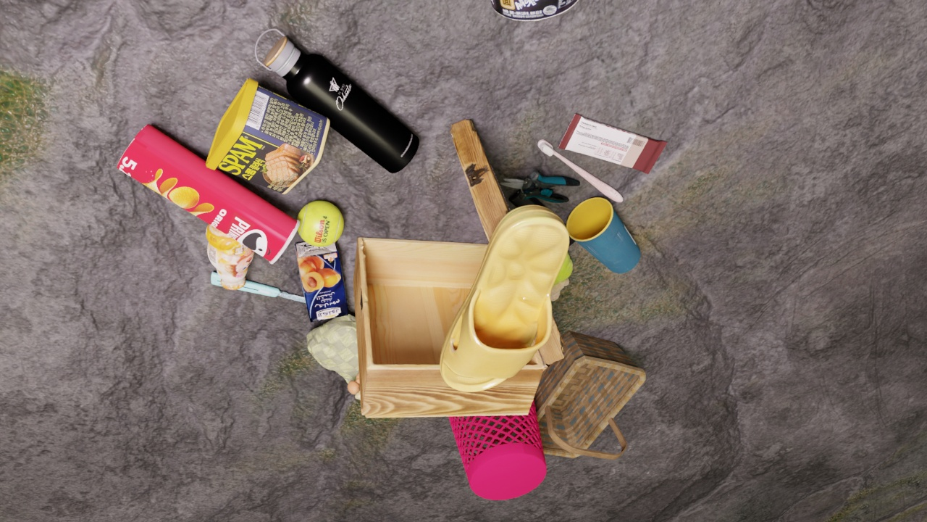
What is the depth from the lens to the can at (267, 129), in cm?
81.8
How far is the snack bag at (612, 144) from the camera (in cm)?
96.4
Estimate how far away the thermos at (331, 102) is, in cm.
83.0
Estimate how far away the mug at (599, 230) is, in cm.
103.7
